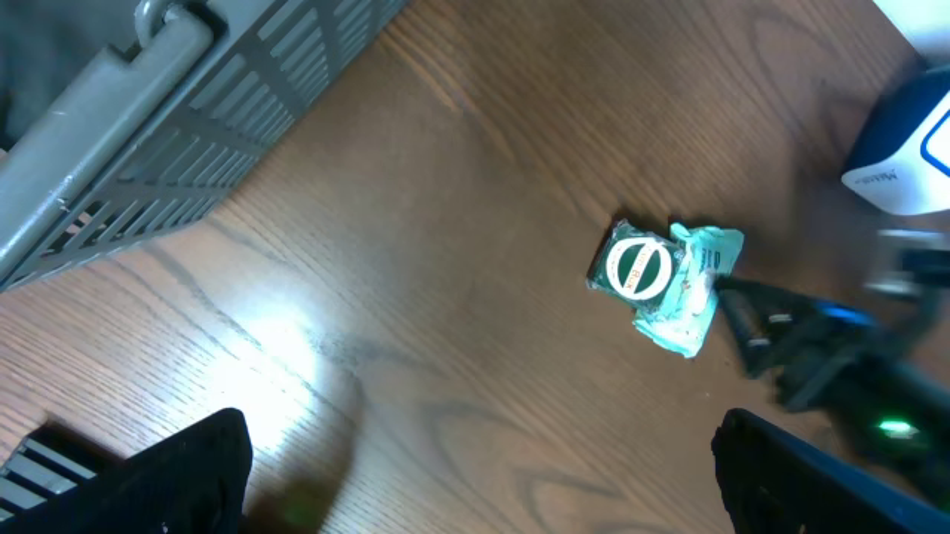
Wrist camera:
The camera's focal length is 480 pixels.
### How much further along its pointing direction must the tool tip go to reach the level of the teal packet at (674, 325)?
28.7 cm

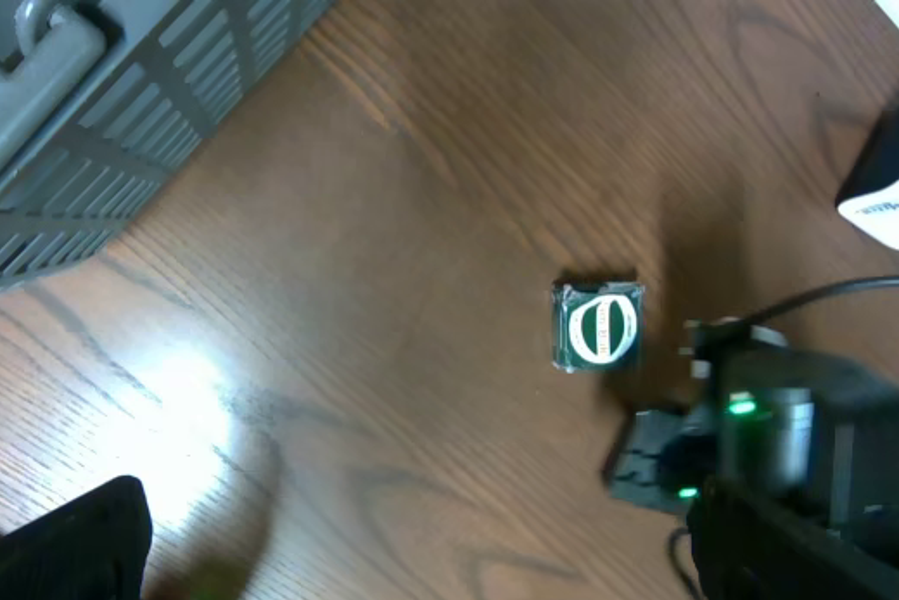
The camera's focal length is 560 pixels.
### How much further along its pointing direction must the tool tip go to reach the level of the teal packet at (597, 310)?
30.1 cm

